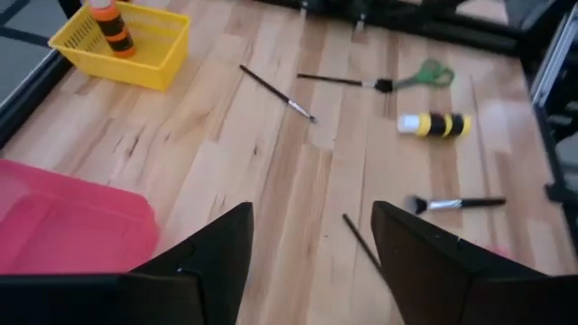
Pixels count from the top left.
Find how much the thin brush located at (x=247, y=71) is above or below the end effector axis, per the wrist camera.
(A) down 1.5in (B) up 1.5in
(B)
The orange bottle, relative to the gripper: left side or right side?
(A) right (B) left
(B)
how much do we shift the wrist sideways to center the fingers on the thin brush located at (x=247, y=71)
(A) left 3.1in (B) right 3.1in
(A)
How far ahead of the fingertips, along the gripper's axis, is the thin brush located at (x=247, y=71)?
(A) 15.1in (B) 9.6in
(A)
